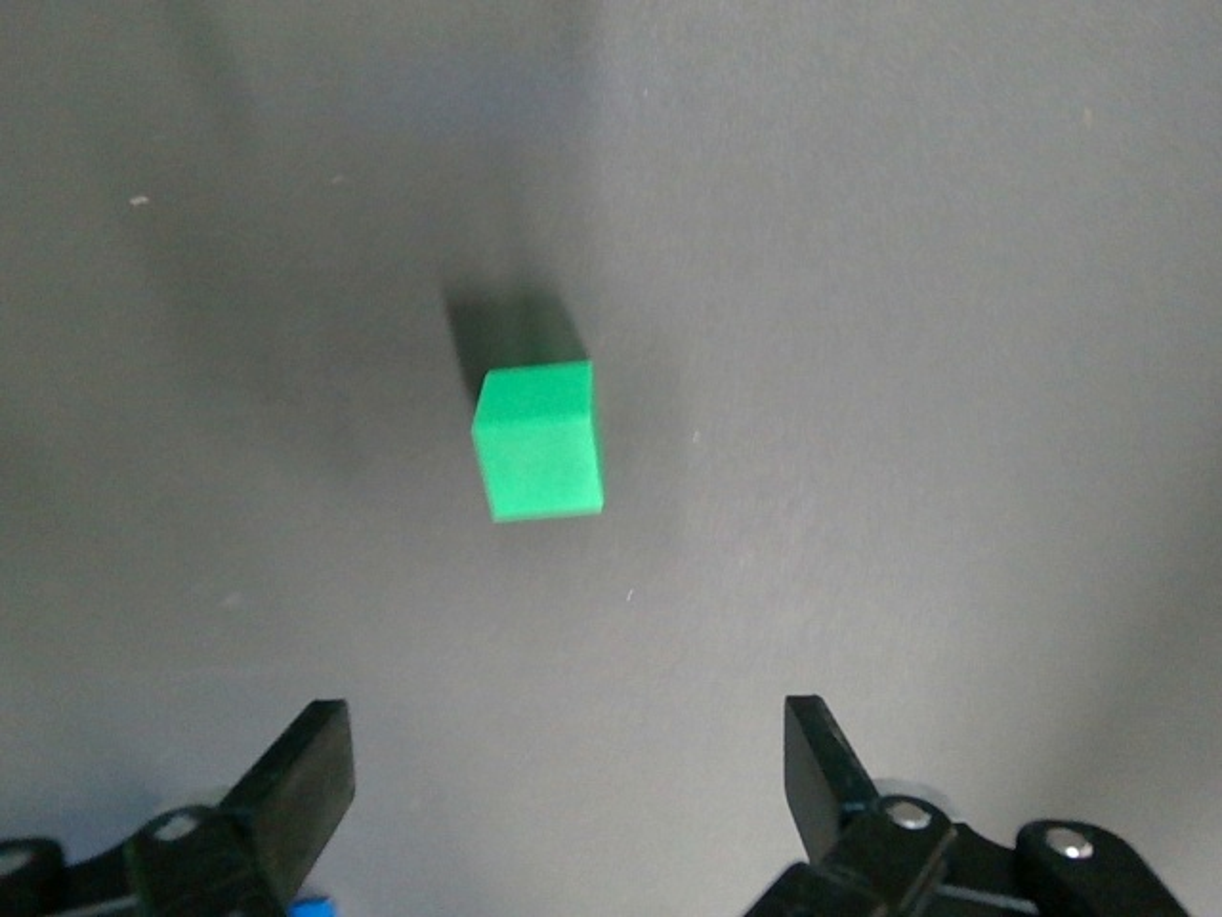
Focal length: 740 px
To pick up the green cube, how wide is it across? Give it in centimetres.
3.7 centimetres
